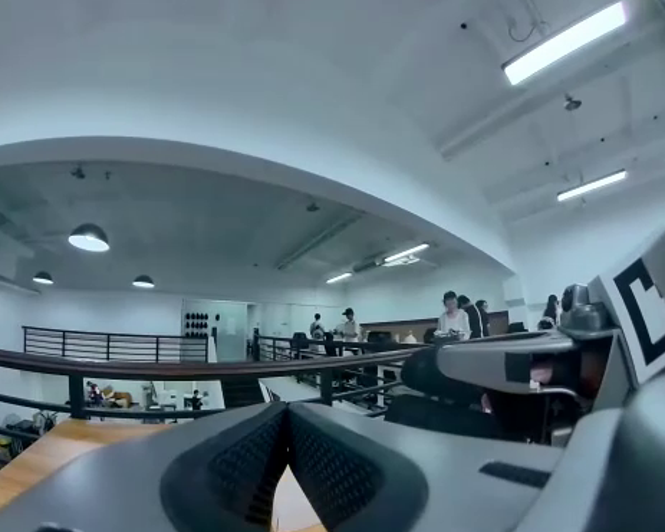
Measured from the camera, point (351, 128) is 1.79 meters away.
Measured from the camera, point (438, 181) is 2.49 meters away.
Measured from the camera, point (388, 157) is 1.98 meters away.
